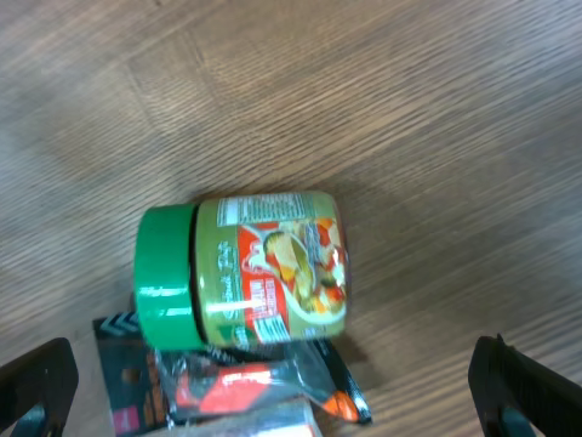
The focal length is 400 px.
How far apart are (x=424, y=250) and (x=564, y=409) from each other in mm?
159

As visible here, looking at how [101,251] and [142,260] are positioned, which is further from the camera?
[101,251]

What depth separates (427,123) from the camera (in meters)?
0.214

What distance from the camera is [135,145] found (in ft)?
0.685

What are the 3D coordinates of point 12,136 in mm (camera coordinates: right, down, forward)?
(-151, -44, 205)

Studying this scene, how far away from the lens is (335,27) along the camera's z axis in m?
0.207

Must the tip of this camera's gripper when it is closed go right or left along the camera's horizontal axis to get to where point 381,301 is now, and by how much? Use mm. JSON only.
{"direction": "right", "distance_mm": 56}

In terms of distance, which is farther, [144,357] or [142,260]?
[144,357]

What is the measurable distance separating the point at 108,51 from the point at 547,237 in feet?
0.854

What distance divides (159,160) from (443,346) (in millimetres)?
191

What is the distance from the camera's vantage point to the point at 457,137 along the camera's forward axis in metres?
0.216

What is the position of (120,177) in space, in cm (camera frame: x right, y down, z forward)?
(-9.3, -2.2, 21.0)

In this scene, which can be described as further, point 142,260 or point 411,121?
point 411,121

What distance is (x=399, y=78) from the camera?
211mm

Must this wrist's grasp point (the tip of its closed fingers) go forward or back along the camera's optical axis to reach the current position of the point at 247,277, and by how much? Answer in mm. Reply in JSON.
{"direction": "forward", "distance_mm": 56}

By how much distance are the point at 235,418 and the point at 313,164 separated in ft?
0.472

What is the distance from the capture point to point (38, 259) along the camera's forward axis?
21.3cm

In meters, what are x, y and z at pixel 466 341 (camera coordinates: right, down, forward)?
(0.101, 0.071, 0.229)

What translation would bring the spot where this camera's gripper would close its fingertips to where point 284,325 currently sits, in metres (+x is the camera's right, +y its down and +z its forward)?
(0.002, 0.009, 0.063)

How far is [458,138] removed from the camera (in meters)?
0.216

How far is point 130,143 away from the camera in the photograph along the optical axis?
0.685 ft

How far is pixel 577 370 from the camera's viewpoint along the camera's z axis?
235 millimetres

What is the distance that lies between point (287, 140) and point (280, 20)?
0.062 metres

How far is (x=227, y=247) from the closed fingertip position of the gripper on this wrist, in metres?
0.064

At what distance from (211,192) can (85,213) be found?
71mm
